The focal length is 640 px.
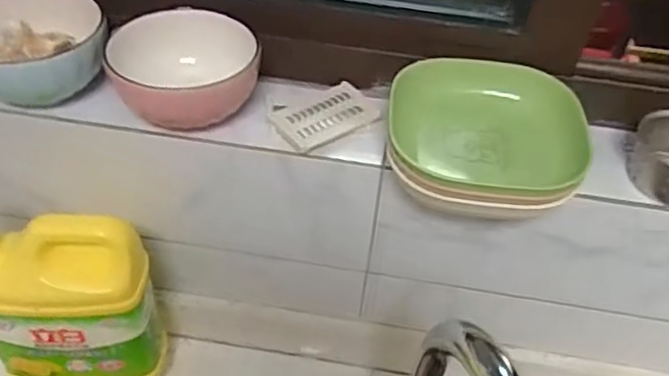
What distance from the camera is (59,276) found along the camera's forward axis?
51.2cm

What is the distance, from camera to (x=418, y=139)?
48.4cm

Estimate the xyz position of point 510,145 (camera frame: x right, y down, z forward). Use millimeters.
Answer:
(133, -32, 484)

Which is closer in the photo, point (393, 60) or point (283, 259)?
point (393, 60)

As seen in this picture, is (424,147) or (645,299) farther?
(645,299)

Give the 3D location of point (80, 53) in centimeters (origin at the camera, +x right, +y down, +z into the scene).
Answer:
(-19.2, -10.2, 48.4)

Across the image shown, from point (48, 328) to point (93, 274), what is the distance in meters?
0.073

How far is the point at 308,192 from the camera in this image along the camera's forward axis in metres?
0.529

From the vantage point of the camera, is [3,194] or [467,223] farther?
[3,194]

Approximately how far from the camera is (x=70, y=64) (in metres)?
0.484

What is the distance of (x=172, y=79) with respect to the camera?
0.528 meters

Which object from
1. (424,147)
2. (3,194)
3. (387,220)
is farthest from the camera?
(3,194)

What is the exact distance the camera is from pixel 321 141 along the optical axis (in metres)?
0.504

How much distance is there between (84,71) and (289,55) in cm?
16.9

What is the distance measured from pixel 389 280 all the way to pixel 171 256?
0.690 ft

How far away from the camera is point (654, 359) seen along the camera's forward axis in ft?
2.158

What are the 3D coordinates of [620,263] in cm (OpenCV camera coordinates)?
(23.5, 6.2, 52.6)

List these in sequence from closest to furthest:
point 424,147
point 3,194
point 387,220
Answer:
point 424,147, point 387,220, point 3,194

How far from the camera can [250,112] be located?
520 mm

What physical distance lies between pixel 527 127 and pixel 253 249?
10.70 inches

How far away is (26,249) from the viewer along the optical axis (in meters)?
0.499

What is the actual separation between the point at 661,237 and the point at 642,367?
23.2cm

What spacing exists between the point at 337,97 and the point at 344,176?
0.072 m
